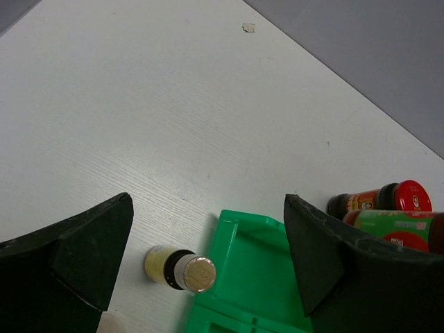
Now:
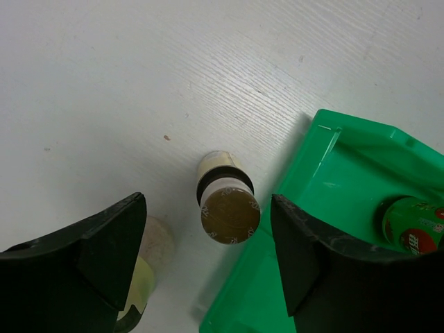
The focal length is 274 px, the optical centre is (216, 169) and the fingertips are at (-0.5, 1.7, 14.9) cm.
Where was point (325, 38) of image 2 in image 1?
[220, 163]
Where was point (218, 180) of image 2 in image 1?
[183, 257]
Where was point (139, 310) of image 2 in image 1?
out of view
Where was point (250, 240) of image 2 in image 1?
[191, 315]
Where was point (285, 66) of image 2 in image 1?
[199, 181]
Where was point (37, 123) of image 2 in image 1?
out of view
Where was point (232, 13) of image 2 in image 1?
[161, 149]
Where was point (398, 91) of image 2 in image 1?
[266, 194]
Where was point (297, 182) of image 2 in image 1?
[218, 261]
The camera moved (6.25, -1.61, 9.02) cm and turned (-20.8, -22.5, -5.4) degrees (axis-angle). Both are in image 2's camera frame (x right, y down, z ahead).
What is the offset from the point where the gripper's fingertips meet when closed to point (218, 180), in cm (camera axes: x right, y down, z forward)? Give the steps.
In image 1: (183, 257)
Lens distortion: small
Without the rotation = (183, 257) rotated by (20.8, 22.5, 5.4) degrees = (289, 156)
Disparity in x = 289 - 218 = 71 px
Pixels from centre = 289 - 216 = 73 px
Depth = (focal length * move right - pixels from centre * move ahead) / disparity = (274 * 6.25 - 73 * 9.02) / 71 = (1712.5 - 658.46) / 71 = 1054.04 / 71 = 14.8 cm
Right of the camera = (x - centre x) * depth / focal length = (218 - 216) * 14.8 / 274 = 0.1 cm
Down from the camera = (y - centre y) * depth / focal length = (180 - 169) * 14.8 / 274 = 0.6 cm
Offset = (right, down, depth) - fingertips = (0.1, 0.6, 14.8) - (-0.5, 1.7, 14.9) = (0.6, -1.1, -0.1) cm
Between the fingers? maybe
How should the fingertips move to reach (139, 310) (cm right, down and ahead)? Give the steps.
In image 1: out of view, so can't triangulate
Depth ~ 18.0 cm
Right of the camera = (x - centre x) * depth / focal length = (139 - 216) * 18.0 / 274 = -5.1 cm
Down from the camera = (y - centre y) * depth / focal length = (310 - 169) * 18.0 / 274 = 9.3 cm
Offset = (right, down, depth) - fingertips = (-5.1, 9.3, 18.0) - (-0.5, 1.7, 14.9) = (-4.6, 7.6, 3.1) cm
Between the fingers? no
